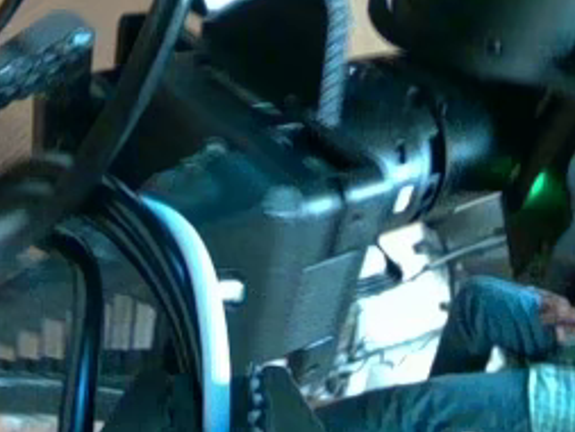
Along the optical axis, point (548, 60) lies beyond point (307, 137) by 3.4 centimetres.
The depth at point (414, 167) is 20.2 centimetres.
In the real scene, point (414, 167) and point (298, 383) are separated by 6.5 centimetres, point to point.
